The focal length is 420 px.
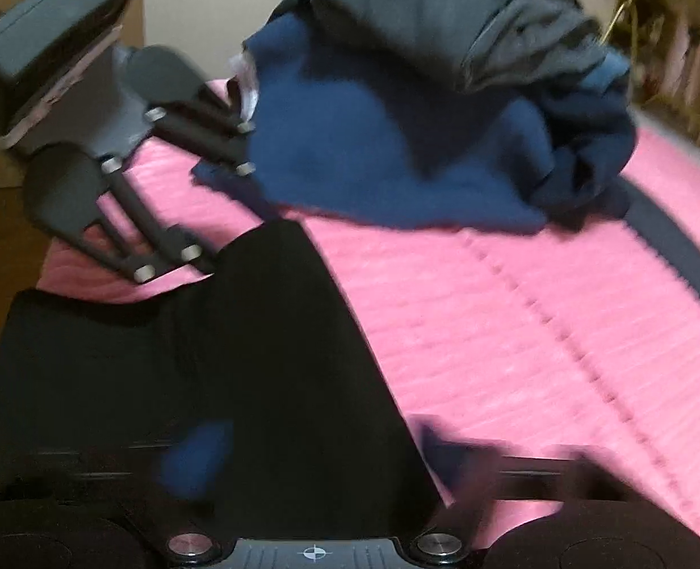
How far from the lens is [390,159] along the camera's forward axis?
1.166ft

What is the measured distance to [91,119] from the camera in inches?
6.61

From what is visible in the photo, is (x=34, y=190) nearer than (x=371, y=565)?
No

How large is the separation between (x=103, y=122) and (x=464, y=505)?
8.41 inches

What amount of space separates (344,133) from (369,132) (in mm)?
22

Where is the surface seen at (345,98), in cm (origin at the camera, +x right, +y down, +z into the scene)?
(-0.1, -16.4, 35.0)

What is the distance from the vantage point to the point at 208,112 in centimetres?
21.8

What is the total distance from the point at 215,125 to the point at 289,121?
137mm

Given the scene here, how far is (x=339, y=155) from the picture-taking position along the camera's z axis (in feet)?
1.142

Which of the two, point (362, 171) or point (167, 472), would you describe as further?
point (362, 171)

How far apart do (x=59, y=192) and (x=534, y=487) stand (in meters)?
0.214

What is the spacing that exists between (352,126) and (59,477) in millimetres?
341

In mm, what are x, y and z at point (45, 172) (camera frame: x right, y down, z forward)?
(-141, -57, 158)

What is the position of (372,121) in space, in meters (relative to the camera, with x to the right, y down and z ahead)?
(0.022, -0.142, 0.351)

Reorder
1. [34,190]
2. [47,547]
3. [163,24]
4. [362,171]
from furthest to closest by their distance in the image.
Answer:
1. [163,24]
2. [362,171]
3. [34,190]
4. [47,547]

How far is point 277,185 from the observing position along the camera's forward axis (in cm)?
33.6

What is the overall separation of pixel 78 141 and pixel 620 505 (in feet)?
0.777

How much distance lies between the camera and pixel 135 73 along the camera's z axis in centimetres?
18.1

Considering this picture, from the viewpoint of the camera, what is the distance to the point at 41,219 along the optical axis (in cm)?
15.7

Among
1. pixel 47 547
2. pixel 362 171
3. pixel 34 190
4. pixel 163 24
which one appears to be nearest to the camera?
pixel 47 547

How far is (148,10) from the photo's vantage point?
113.3cm

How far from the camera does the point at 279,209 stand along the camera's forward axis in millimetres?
324

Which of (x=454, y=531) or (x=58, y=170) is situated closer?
(x=454, y=531)
